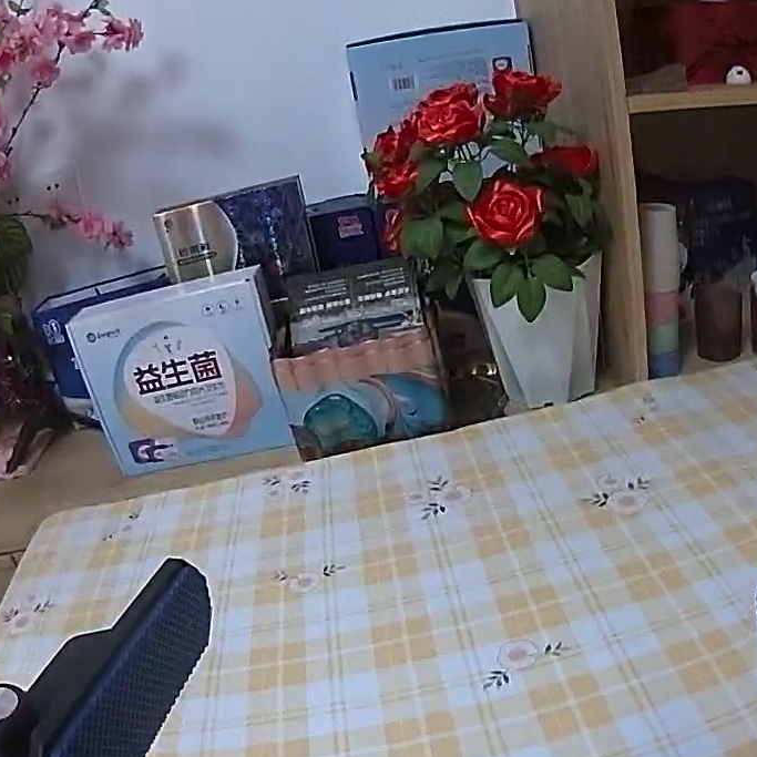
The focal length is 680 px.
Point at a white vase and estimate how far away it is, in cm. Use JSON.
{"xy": [548, 355], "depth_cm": 83.9}
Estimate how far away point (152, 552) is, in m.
0.65
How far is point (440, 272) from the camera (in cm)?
82.6
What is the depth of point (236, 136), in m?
0.99
